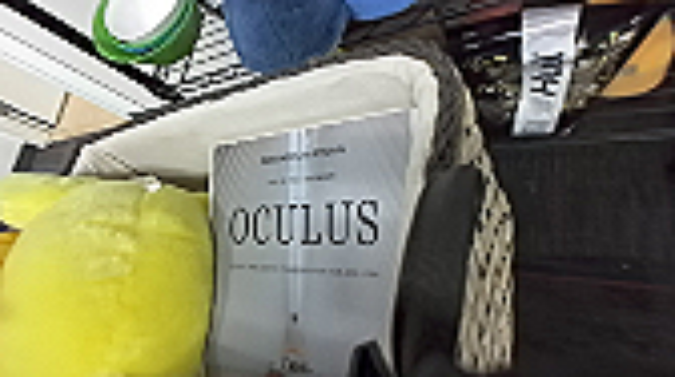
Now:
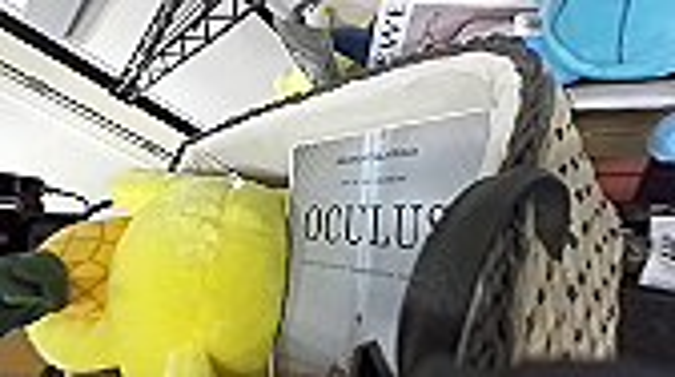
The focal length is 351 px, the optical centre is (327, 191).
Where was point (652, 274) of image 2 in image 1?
[527, 122]
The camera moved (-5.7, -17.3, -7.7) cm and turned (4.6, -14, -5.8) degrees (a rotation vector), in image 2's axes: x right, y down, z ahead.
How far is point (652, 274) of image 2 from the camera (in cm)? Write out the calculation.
Match in image 1: (527, 122)
Lens distortion: small
Without the rotation = (527, 122) rotated by (-4.6, 14, 5.8) degrees = (665, 169)
Disparity in y = 169 − 274 = -105 px
Pixels from centre = 169 − 191 = -22 px
Depth = (focal length × move down − pixels from centre × move ahead) ÷ disparity = (351 × (-17.3) − (-22) × (-7.7)) ÷ (-105) = (-6072.3 − 169.4) ÷ (-105) = -6241.7 ÷ (-105) = 59.4 cm
